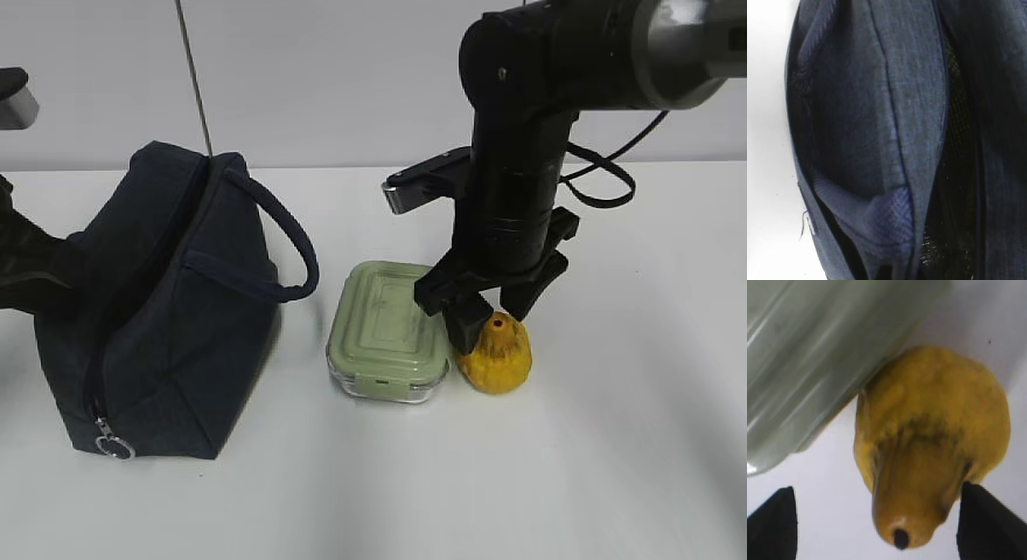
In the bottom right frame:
| the pear seen at x=932, y=441 left/right of gripper | Right |
| the pear seen at x=932, y=441 depth | 126mm |
| Image-frame vertical shift to point the fingers at the pear seen at x=932, y=441 | Up |
